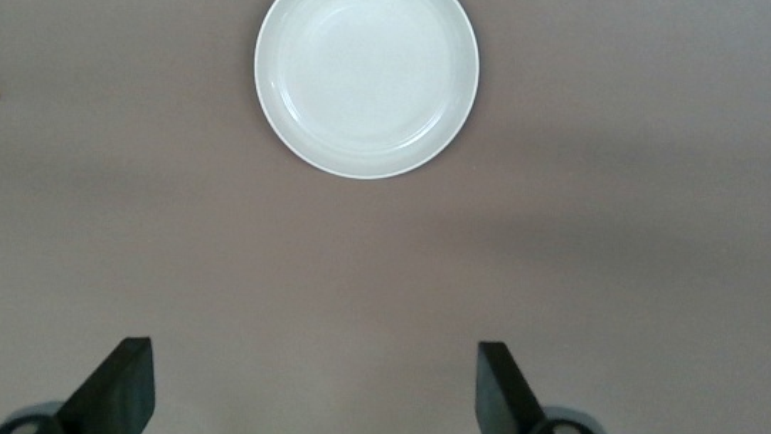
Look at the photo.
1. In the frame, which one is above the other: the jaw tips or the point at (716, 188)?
The point at (716, 188).
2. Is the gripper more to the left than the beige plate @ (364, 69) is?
Yes.
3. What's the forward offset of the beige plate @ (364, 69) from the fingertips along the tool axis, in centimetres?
35.6 centimetres forward.
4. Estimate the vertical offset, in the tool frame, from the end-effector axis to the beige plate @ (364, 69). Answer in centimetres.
9.6 centimetres up.
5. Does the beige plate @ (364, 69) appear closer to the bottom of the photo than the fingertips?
No.
